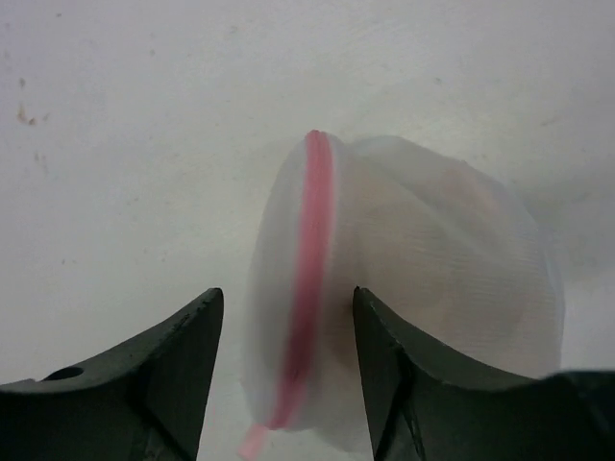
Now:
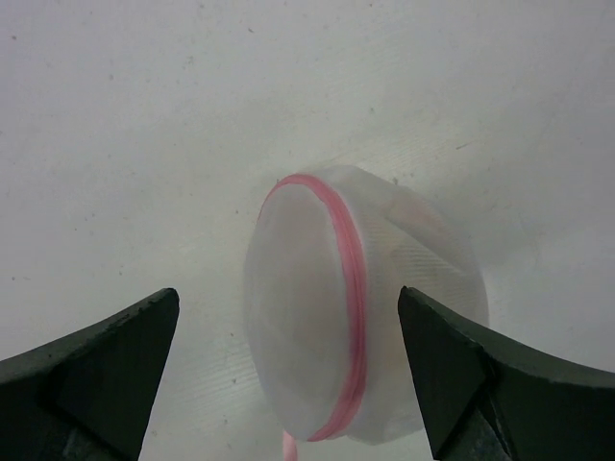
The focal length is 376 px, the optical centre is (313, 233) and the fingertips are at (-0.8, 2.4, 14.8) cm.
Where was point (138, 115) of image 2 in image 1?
[180, 93]
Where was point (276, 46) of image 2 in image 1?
[328, 10]
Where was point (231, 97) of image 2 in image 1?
[276, 70]
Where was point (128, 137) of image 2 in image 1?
[169, 117]
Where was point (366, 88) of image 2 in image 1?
[433, 56]
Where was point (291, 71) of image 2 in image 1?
[344, 38]
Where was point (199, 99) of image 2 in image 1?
[242, 73]
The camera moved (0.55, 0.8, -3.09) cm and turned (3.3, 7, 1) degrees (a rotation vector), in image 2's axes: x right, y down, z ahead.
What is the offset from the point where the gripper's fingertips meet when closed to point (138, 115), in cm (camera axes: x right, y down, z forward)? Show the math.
Same point in image 1: (180, 93)
Lens distortion: small
With the camera's turn undone = (180, 93) rotated by (-3.3, -7, -1) degrees = (127, 113)
Disparity in x = 127 - 138 = -11 px
Pixels from centre = 127 - 313 = -186 px
Depth = (focal length · move right - pixels from centre · move ahead) / disparity = (376 · 0.55 - (-186) · (-3.09)) / (-11) = (206.8 - 574.74) / (-11) = -367.94 / (-11) = 33.4 cm
Right of the camera ≈ -15.8 cm
Down from the camera ≈ -10.6 cm
Offset = (right, down, depth) - fingertips = (-15.8, -10.6, 33.4) - (-0.8, 2.4, 14.8) = (-15.0, -13.0, 18.6) cm
If I closed now, would that point be between the fingertips? no
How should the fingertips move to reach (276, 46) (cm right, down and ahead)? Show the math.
Same point in image 1: (328, 10)
Lens distortion: small
With the camera's turn undone = (328, 10) rotated by (-3.3, -7, -1) degrees = (279, 38)
Disparity in y = 38 - 46 = -8 px, too small to triangulate
Depth ≈ 32.6 cm
Right of the camera ≈ -3.3 cm
Down from the camera ≈ -16.4 cm
Offset = (right, down, depth) - fingertips = (-3.3, -16.4, 32.6) - (-0.8, 2.4, 14.8) = (-2.5, -18.8, 17.8) cm
If I closed now, would that point be between the fingertips? no
